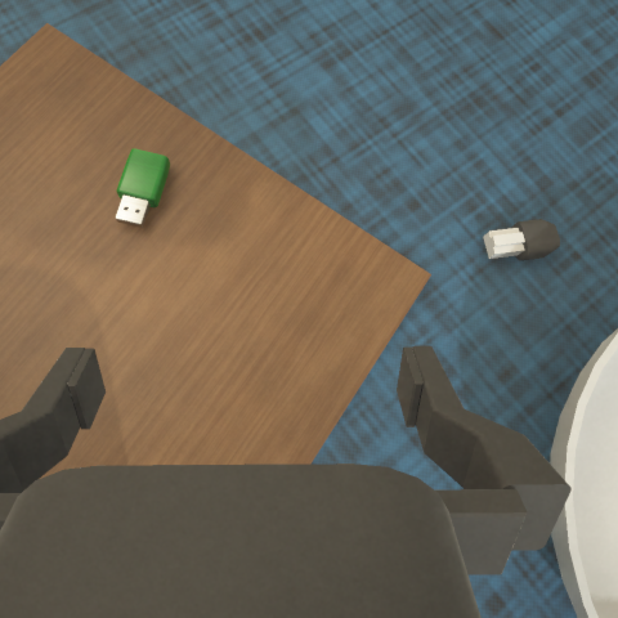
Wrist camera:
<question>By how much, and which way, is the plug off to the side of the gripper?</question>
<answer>12.1 cm to the right.</answer>
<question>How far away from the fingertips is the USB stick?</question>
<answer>About 12.7 cm.</answer>
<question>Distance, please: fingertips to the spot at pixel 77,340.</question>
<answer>About 11.2 cm.</answer>
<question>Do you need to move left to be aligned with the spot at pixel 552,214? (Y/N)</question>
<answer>N.</answer>
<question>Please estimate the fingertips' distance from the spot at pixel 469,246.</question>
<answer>About 15.2 cm.</answer>
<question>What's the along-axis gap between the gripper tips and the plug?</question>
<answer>About 10.6 cm.</answer>
